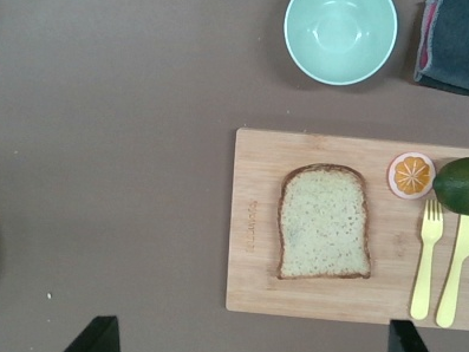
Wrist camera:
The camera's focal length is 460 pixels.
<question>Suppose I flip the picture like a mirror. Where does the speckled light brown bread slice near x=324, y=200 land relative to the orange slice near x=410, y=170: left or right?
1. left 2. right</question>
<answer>2</answer>
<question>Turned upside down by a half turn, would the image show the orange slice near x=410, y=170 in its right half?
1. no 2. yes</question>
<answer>1</answer>
